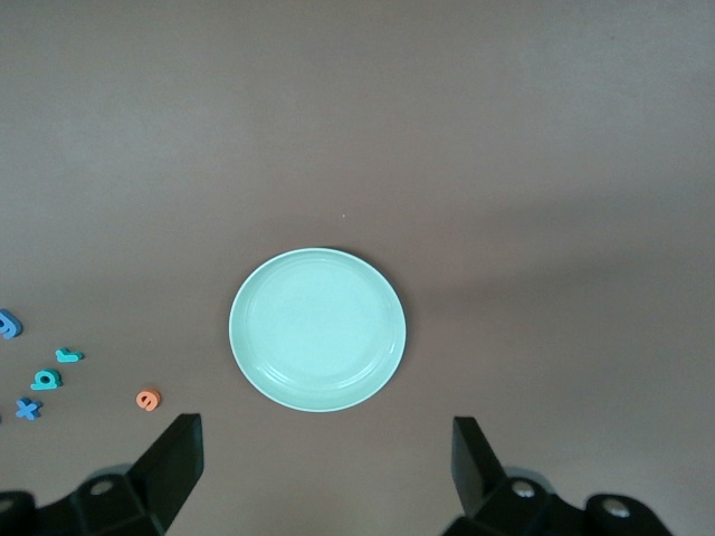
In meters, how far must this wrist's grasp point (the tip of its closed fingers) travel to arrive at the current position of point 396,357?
0.338

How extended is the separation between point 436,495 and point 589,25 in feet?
1.902

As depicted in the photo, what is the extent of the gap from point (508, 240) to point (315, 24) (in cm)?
30.5

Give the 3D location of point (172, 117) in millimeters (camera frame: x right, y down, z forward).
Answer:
(-197, -160, 451)

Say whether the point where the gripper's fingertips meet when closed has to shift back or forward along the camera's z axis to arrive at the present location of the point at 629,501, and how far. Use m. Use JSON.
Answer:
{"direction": "back", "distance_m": 0.066}

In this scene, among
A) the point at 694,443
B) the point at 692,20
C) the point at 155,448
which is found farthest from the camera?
the point at 694,443

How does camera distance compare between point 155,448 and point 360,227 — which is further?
point 360,227

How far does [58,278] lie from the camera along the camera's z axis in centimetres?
49.6

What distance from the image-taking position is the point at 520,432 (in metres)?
0.548

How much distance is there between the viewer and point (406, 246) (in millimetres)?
486

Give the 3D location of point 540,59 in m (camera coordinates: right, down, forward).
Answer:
(0.183, -0.214, 0.436)

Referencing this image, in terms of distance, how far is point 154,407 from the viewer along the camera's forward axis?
1.748 ft

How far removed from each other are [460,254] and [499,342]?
121mm

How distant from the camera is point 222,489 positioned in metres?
0.572

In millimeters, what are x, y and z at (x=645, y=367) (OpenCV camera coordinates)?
(349, 120, 524)

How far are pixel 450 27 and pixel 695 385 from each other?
20.27 inches

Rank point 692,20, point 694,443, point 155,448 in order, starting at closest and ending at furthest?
1. point 155,448
2. point 692,20
3. point 694,443

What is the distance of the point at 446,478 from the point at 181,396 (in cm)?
35.7

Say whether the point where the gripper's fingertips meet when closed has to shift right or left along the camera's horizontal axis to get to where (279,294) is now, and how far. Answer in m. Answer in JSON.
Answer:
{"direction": "left", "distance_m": 0.081}

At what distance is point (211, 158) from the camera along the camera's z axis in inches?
18.16

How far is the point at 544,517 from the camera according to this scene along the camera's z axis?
97 millimetres

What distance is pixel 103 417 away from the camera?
1.783 ft

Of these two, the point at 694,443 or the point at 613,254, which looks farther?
the point at 694,443

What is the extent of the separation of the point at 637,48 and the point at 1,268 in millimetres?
731

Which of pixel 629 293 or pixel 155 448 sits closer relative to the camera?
pixel 155 448

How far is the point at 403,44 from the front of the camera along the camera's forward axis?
43.3cm

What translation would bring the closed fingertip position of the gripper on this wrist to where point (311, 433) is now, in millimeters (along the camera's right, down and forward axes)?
(-52, 149, 386)
